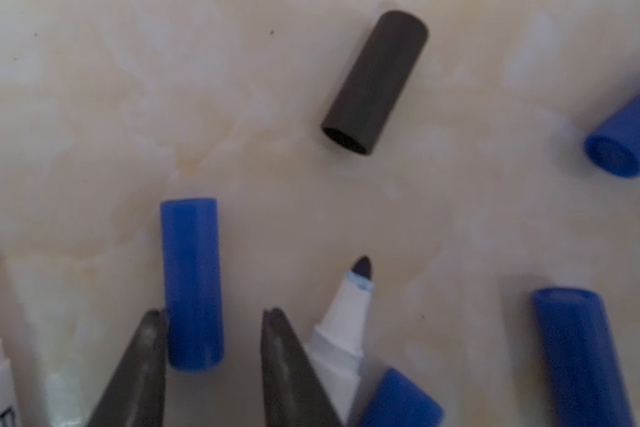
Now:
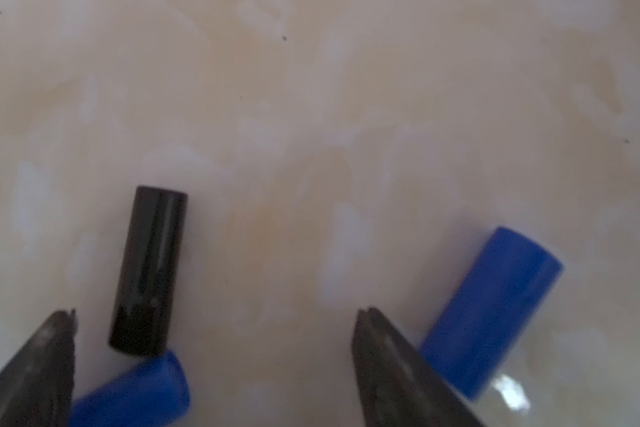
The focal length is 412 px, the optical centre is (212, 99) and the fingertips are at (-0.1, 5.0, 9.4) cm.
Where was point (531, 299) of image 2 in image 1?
out of view
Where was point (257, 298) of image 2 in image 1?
[451, 61]
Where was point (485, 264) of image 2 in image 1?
out of view
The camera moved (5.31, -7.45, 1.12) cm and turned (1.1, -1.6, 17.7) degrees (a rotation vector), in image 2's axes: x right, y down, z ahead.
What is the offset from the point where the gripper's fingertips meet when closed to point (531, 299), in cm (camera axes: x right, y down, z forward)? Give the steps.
Match in image 1: out of view, so can't triangulate
Estimated depth ≈ 8.9 cm
Right of the camera ≈ 6.9 cm
Down from the camera ≈ 4.0 cm
From the fingertips = (right, down, depth) - fingertips = (6.9, 4.0, 8.9) - (-0.1, 5.0, 9.4) = (7.0, -1.0, -0.5) cm
Is that point where the fingertips would close? no
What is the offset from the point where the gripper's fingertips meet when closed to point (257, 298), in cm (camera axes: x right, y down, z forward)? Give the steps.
Match in image 1: (451, 61)
Lens distortion: small
Without the rotation = (451, 61) rotated by (-1.1, 1.6, -17.7) degrees = (444, -5)
Disparity in y = -5 - 298 = -303 px
Pixels from centre = -5 - 99 = -104 px
Depth = (focal length × move down - pixels from centre × move ahead) / disparity = (412 × (-7.45) - (-104) × 1.12) / (-303) = (-3069.4 - (-116.48)) / (-303) = -2952.92 / (-303) = 9.7 cm
Right of the camera ≈ 1.1 cm
Down from the camera ≈ 4.4 cm
From the fingertips = (right, down, depth) - fingertips = (1.1, 4.4, 9.7) - (-0.1, 5.0, 9.4) = (1.2, -0.6, 0.3) cm
Is that point where the fingertips would close? maybe
